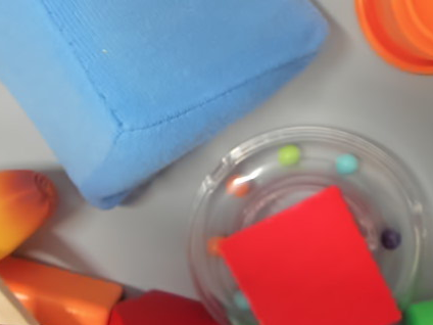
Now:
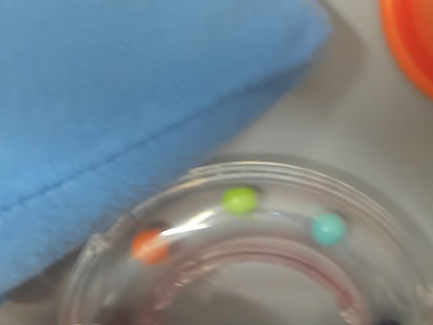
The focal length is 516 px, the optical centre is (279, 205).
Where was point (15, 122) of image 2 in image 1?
[164, 79]
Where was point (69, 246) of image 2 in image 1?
[182, 150]
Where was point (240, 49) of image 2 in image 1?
[275, 43]
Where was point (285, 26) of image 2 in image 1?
[301, 29]
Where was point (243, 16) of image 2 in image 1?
[277, 24]
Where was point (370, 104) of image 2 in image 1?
[354, 78]
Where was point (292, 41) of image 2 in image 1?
[305, 38]
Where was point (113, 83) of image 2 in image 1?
[209, 60]
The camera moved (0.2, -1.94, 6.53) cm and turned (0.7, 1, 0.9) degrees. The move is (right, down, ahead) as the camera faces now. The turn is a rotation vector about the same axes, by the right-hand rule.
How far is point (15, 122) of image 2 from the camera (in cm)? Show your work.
Match in image 1: (164, 79)
Lens distortion: small
With the camera's turn undone = (164, 79) rotated by (-0.7, -1, -0.9) degrees = (153, 87)
Disparity in x = 153 - 15 = 138 px
Pixels from centre = 153 - 279 = -126 px
Depth = (focal length * move right - pixels from centre * move ahead) / disparity = (516 * 0.2 - (-126) * 6.53) / 138 = (103.2 - (-822.78)) / 138 = 925.98 / 138 = 6.7 cm
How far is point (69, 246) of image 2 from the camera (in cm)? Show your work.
Match in image 1: (182, 150)
Lens distortion: small
With the camera's turn undone = (182, 150) rotated by (-0.7, -1, -0.9) degrees = (172, 158)
Disparity in x = 172 - 69 = 103 px
Pixels from centre = 172 - 279 = -107 px
Depth = (focal length * move right - pixels from centre * move ahead) / disparity = (516 * 0.2 - (-107) * 6.53) / 103 = (103.2 - (-698.71)) / 103 = 801.91 / 103 = 7.8 cm
